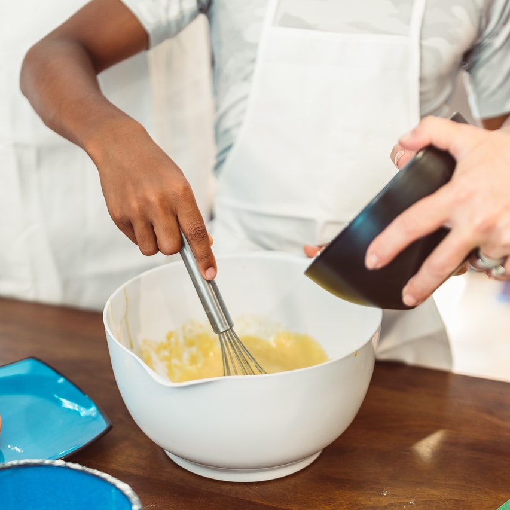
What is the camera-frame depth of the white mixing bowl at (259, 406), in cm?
62.7
